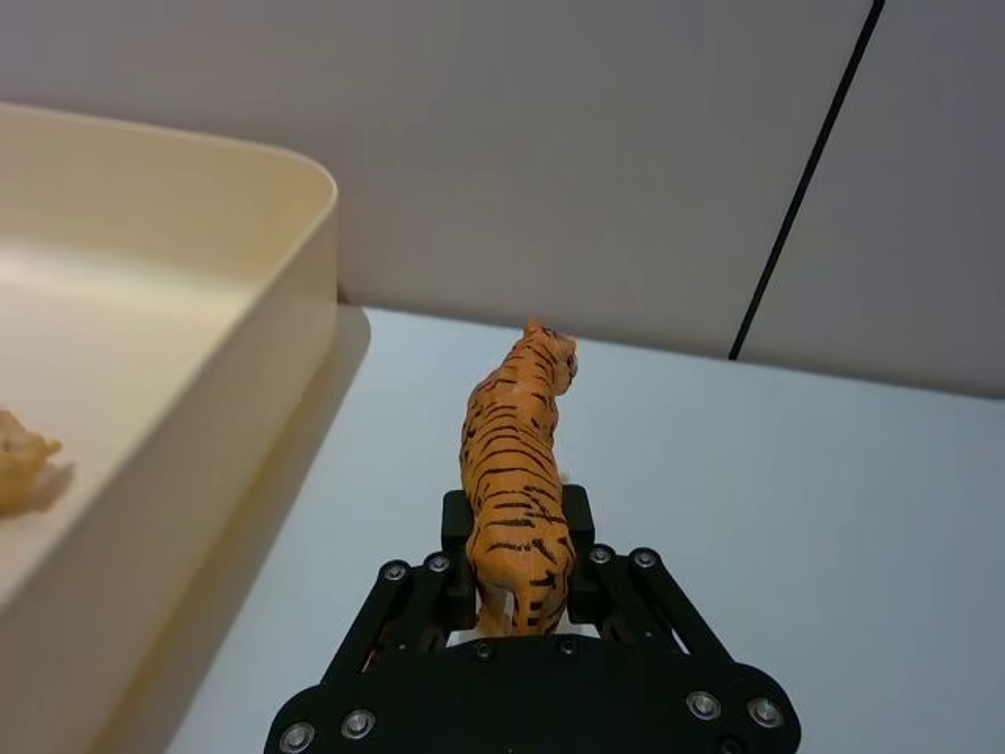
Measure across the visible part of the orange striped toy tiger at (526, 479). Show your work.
Real size ≈ 2.6 cm
Edges: (462, 479), (561, 480)
Size in pixels = √((561 - 462)² + (480 - 479)²) = 99 px
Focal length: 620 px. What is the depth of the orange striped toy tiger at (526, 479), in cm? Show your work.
Depth = focal length × real size / size in pixels = 620 × 2.6 / 99 = 16.3 cm
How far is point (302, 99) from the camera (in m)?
0.269
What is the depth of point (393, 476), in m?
0.250
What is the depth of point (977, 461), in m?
0.292
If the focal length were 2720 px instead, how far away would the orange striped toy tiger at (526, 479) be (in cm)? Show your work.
Depth = focal length × real size / size in pixels = 2720 × 2.6 / 99 = 71.4 cm
